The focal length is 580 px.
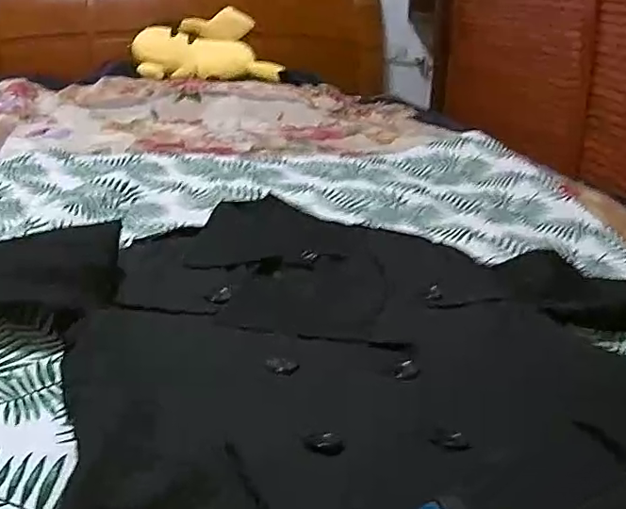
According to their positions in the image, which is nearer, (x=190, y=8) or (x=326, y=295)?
(x=326, y=295)

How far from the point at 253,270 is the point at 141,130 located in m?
0.82

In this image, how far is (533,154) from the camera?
1.42 metres

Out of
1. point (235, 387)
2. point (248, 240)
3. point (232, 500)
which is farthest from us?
point (248, 240)

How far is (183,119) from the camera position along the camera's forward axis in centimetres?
145.2

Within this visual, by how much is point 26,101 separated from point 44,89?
105mm

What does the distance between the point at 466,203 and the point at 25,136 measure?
0.92 m

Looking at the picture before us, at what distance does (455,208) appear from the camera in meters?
0.86

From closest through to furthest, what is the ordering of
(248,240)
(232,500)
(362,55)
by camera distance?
(232,500) → (248,240) → (362,55)

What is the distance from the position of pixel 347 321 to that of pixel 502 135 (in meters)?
1.23

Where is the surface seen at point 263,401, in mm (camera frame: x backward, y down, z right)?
(-375, 96, -31)

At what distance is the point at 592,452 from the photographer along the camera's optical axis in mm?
352

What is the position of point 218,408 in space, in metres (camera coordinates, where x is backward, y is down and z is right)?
(-0.355, 0.097, -0.058)

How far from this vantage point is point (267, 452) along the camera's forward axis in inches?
12.66

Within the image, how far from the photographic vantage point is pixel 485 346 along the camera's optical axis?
490 millimetres

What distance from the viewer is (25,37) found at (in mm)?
1638

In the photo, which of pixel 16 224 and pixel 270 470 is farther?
pixel 16 224

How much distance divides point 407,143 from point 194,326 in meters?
0.92

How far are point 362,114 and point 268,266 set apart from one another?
3.801 ft

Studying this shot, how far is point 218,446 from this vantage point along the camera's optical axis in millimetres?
315

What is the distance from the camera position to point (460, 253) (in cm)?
67.7

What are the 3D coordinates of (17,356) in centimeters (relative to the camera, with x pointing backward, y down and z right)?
(-37.7, 7.1, -21.1)

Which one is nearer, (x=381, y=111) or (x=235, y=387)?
(x=235, y=387)
